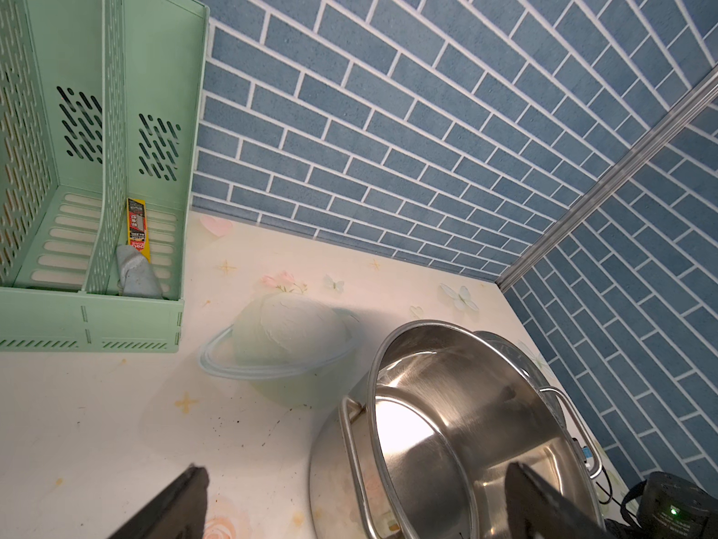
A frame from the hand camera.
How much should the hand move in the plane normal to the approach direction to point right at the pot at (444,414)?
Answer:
right by 12.7 centimetres / down by 25.5 centimetres
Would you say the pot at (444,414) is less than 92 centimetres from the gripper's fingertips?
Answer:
yep
